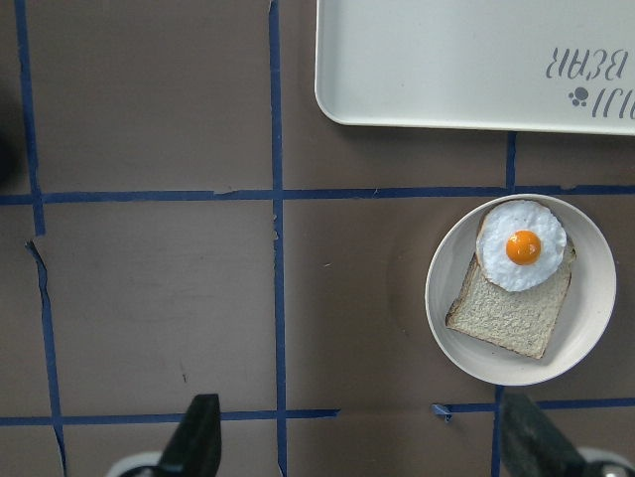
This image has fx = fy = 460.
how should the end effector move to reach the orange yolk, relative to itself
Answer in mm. right by 182 / up by 21 / forward by 292
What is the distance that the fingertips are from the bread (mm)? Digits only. 367
